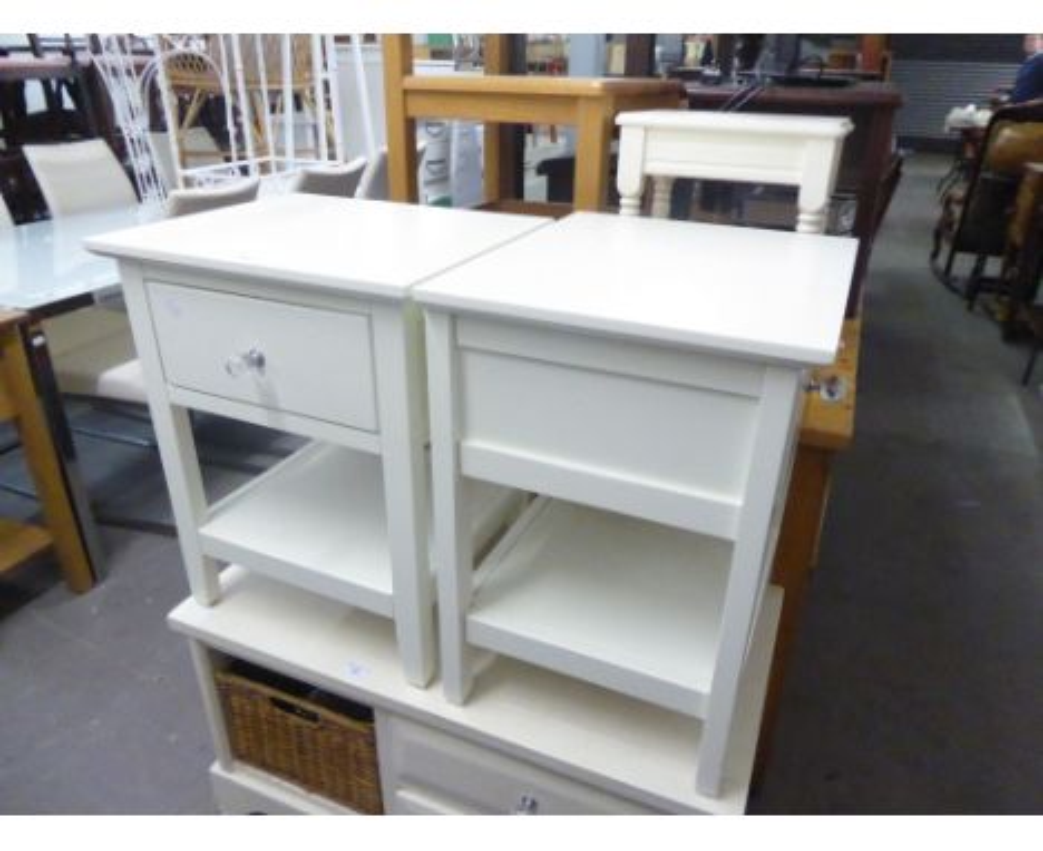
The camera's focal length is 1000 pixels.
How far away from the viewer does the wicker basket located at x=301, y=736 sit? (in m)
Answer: ~1.475 meters
